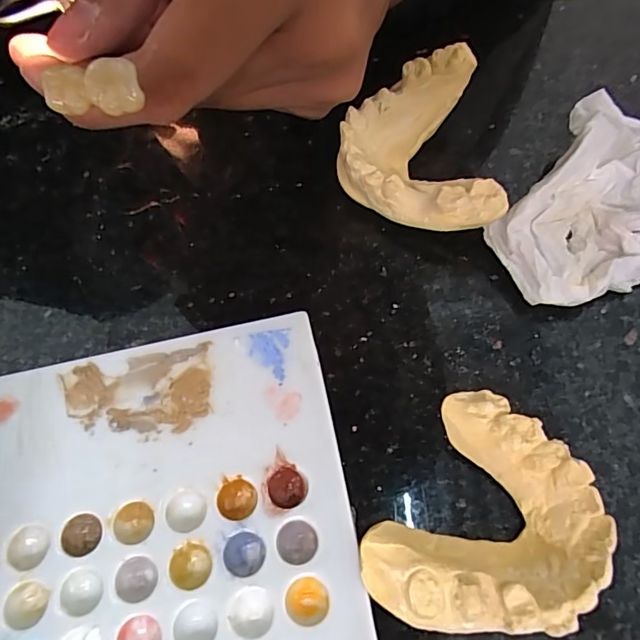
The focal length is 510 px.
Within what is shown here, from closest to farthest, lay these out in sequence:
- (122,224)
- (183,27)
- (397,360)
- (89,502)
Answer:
1. (183,27)
2. (89,502)
3. (397,360)
4. (122,224)

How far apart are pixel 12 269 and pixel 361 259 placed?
126 millimetres

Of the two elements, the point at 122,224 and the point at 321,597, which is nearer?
the point at 321,597

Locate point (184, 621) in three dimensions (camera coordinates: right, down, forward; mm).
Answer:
(-33, 73, 124)

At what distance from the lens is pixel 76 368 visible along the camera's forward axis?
154mm

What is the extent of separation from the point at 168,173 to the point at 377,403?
0.122 m

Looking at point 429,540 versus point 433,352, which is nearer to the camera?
point 429,540

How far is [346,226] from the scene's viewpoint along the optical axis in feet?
0.610

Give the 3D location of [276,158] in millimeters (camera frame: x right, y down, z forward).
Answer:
(-17, -64, 201)

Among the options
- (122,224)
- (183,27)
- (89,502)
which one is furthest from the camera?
(122,224)

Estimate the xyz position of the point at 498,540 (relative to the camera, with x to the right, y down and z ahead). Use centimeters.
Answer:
(4.6, 5.7, 13.1)

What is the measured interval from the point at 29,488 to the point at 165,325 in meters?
0.061

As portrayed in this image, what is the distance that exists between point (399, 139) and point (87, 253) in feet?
0.400

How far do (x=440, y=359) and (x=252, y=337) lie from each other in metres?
0.059

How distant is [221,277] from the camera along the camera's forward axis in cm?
17.9

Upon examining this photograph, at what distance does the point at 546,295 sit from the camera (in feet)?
0.518

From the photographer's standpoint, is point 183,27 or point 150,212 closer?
point 183,27

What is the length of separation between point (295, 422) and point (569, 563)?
0.248ft

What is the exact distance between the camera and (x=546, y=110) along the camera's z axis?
20.4 cm

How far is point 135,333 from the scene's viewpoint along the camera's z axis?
170mm

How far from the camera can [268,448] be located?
14.0 cm

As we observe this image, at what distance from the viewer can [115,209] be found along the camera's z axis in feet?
0.639

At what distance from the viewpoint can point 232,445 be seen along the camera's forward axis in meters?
0.141
